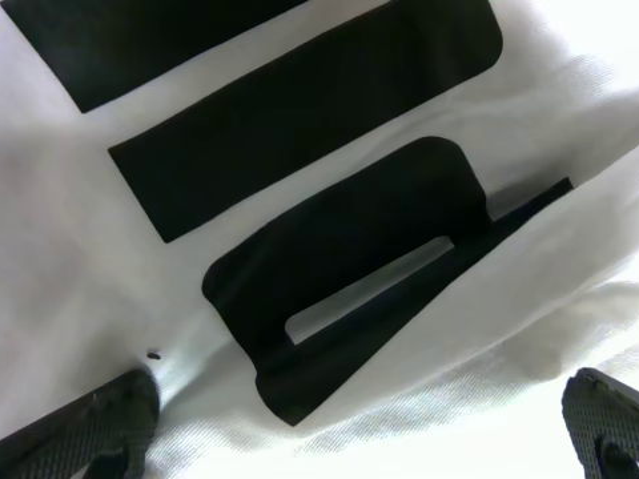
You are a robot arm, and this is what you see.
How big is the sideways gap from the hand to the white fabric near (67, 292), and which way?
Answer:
Lining my fingers up with the white fabric near (67, 292) takes a sideways move of 6.1 cm left.
